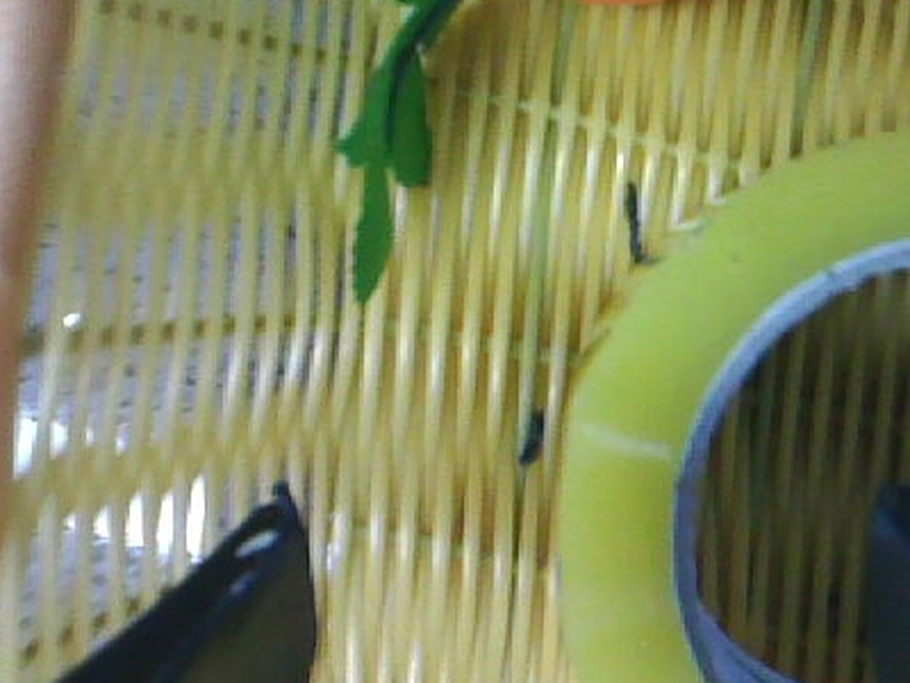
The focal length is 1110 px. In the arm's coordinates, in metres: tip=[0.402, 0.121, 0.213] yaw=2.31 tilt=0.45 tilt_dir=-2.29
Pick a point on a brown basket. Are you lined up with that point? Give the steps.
Brown basket: at (142, 285)
Going straight down, the gripper lands at: (594, 532)
Error right in the picture ~ -0.065 m
Error up in the picture ~ 0.035 m
Picture right, in the arm's axes = (cos(yaw), sin(yaw)) = (cos(2.31), sin(2.31)) = (-0.674, 0.739)
Picture up, in the arm's axes = (-sin(yaw), cos(yaw)) = (-0.739, -0.674)
Move = error right * picture right + error up * picture up = -0.065 * (-0.674, 0.739) + 0.035 * (-0.739, -0.674) = (0.018, -0.072) m
Goal = tip + move = (0.402, 0.121) + (0.018, -0.072) = (0.420, 0.049) m
Length of the move = sqrt(0.018**2 + (-0.072)**2) = 0.074 m
Lined up (within 0.02 m)? 0.074 >= 0.02, so no
